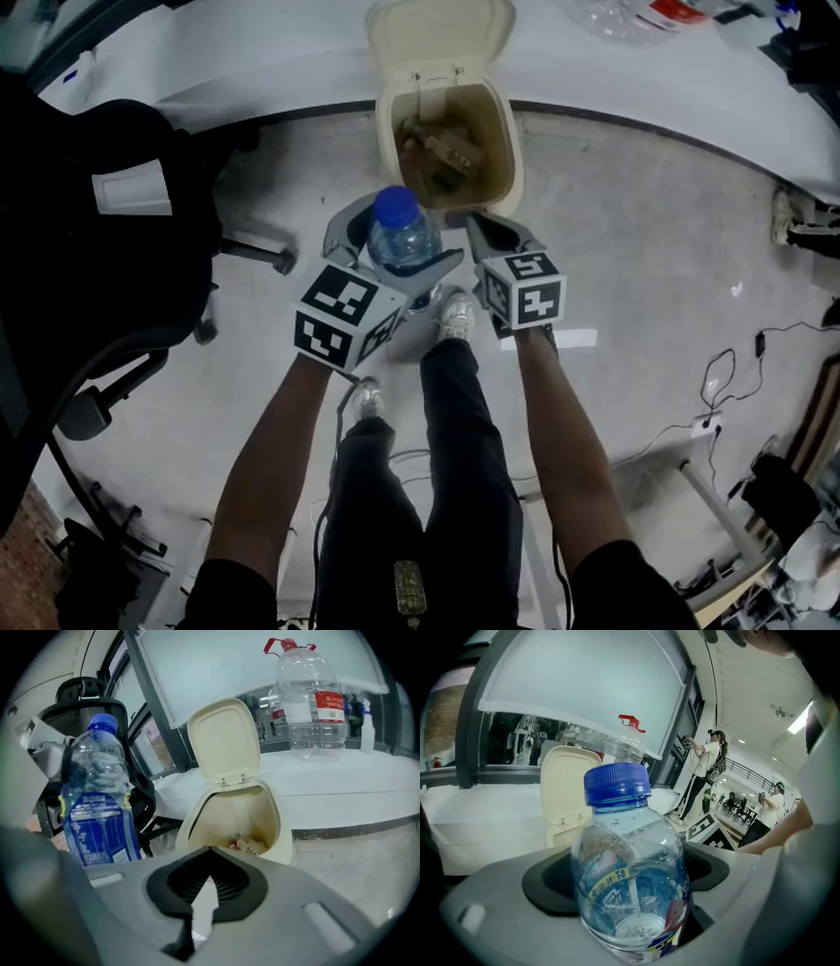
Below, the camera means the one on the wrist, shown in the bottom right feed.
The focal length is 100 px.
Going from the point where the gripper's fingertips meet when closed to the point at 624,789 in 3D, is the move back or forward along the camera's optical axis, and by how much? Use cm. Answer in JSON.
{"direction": "back", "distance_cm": 3.7}

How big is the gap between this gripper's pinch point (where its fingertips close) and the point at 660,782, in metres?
1.836

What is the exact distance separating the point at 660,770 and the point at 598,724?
0.943 meters

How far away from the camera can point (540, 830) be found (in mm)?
242

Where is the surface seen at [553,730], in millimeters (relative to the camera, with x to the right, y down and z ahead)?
(-478, -419, 459)

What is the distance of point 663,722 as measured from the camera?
995 mm

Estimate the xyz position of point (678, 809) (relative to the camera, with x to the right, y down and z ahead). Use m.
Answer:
(1.037, 0.261, 1.988)

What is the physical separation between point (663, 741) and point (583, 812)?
1302 mm

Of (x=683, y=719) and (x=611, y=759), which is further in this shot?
(x=683, y=719)

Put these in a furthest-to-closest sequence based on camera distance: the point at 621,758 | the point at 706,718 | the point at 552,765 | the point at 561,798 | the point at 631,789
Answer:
1. the point at 706,718
2. the point at 621,758
3. the point at 561,798
4. the point at 552,765
5. the point at 631,789

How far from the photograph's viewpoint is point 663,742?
117.2 cm

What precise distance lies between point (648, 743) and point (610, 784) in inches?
45.23

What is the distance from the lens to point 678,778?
193.6 cm

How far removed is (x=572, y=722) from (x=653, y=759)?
104.2 centimetres

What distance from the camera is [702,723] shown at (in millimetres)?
1542

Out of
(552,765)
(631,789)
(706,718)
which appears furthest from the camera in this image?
(706,718)

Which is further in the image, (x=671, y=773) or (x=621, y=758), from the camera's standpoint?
(x=671, y=773)

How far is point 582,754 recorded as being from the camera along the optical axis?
257mm

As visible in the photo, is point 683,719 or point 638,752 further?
point 683,719

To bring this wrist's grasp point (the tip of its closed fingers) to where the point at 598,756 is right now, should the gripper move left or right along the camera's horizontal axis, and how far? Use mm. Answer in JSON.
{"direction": "left", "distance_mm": 109}

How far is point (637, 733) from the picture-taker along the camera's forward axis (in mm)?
530

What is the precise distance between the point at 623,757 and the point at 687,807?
1278 millimetres

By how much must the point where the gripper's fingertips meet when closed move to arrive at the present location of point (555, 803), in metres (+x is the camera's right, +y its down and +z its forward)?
(-0.223, -0.031, 0.141)

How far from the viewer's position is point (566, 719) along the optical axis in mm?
429

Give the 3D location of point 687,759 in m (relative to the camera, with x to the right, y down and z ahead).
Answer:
(1.206, -0.782, 1.806)

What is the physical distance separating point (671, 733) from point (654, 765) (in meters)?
0.496

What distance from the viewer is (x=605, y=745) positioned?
1.794ft
